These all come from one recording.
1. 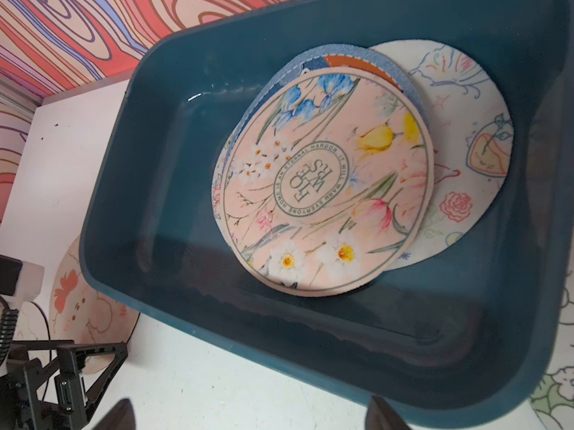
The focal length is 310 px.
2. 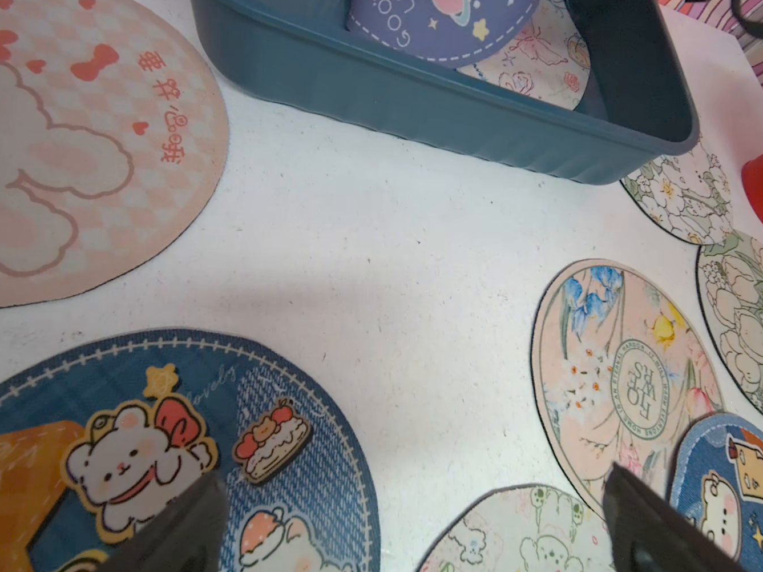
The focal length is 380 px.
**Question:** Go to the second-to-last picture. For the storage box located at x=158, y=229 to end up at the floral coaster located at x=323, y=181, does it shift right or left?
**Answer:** right

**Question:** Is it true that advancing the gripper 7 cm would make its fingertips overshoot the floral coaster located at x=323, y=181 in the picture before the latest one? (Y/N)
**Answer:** N

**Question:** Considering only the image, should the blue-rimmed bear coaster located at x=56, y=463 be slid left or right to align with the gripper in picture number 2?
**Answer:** right

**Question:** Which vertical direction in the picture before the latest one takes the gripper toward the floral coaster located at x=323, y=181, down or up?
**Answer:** up

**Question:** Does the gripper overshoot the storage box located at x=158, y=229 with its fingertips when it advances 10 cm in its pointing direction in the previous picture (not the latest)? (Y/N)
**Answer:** N

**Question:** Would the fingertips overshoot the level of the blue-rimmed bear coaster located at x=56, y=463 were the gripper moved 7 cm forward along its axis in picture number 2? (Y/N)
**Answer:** Y

